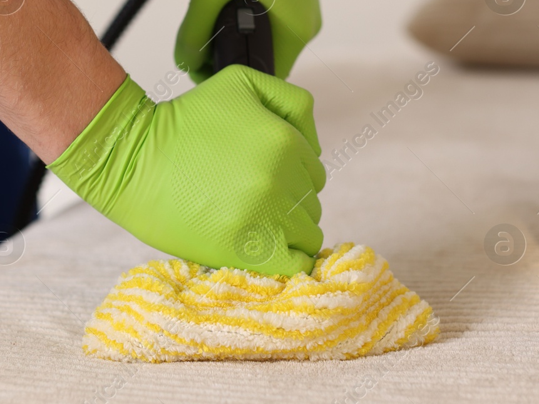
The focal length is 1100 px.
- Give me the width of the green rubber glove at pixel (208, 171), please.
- 3.8 inches
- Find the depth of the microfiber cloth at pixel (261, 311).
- 19.7 inches
